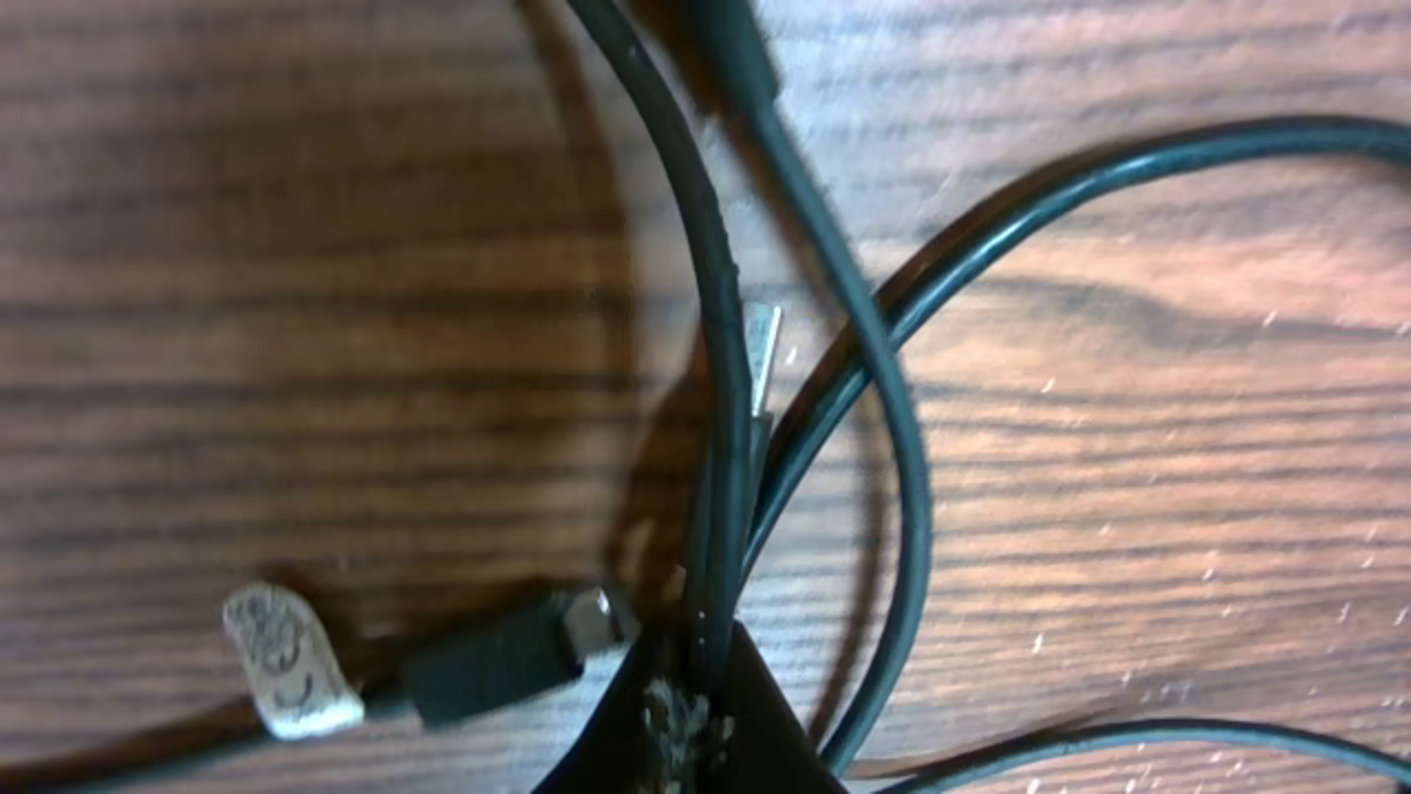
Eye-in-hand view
### Give an estimate of the overall length of the white label tag. I need it in meters. Round it.
approximately 0.02 m

### How far does the white label tag lie from the point of view of this shot? I need it in meters. Round it.
approximately 0.09 m

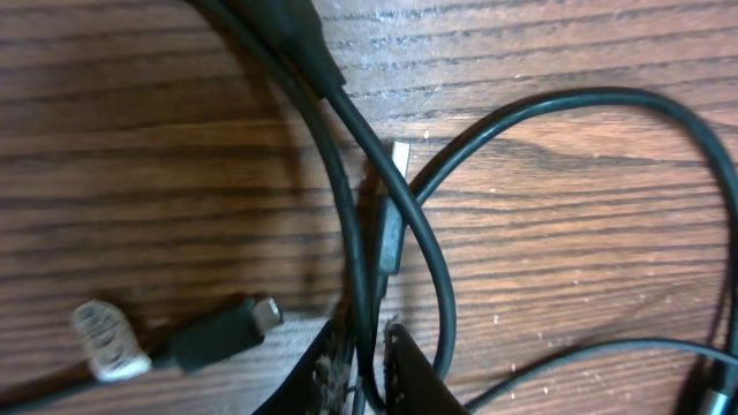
### How far does the white label tag lie from the point of view of this shot? I need it in meters. Round it.
approximately 0.09 m

